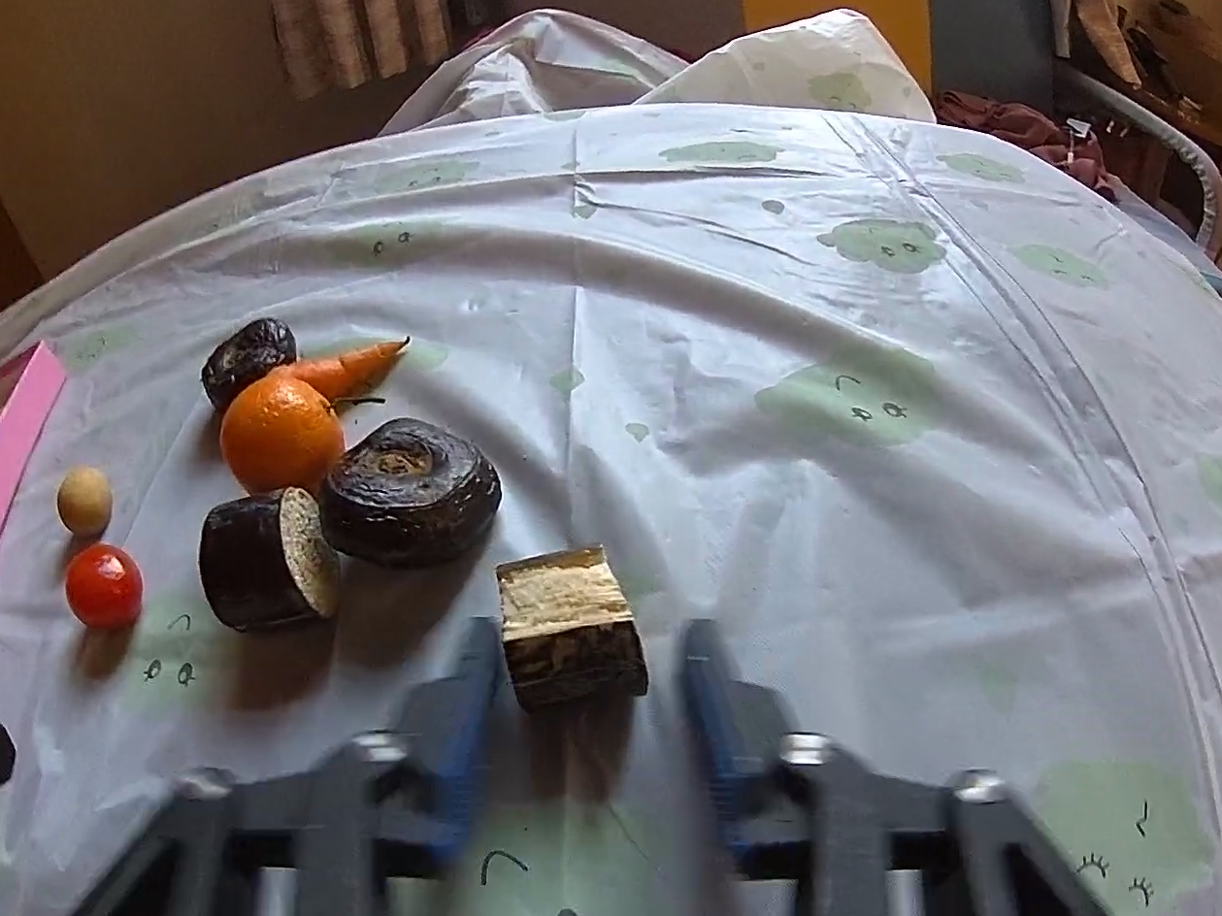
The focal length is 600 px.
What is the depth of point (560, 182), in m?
0.297
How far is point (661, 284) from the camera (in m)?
0.225
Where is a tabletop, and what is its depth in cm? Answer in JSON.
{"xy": [885, 344], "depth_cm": 19.3}
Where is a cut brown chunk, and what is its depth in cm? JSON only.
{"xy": [572, 636], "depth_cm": 10.7}
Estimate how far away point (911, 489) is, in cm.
15.4
